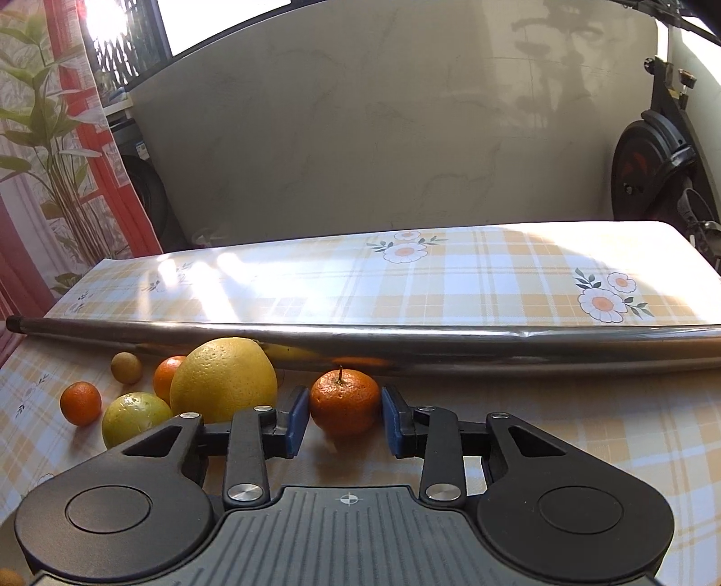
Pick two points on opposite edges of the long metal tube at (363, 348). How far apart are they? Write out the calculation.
True size ≈ 2.3 cm
Edge pixels: (363, 325), (363, 367)
Size in pixels = 367 - 325 = 42 px
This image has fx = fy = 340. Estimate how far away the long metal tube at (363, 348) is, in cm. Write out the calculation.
Distance = focal length × true size / size in pixels = 340 × 2.3 / 42 = 18.6 cm
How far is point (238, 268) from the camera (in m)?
0.340
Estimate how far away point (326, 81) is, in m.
1.013
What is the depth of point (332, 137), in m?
1.156
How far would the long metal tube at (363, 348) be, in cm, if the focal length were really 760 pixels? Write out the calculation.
Distance = focal length × true size / size in pixels = 760 × 2.3 / 42 = 41.6 cm
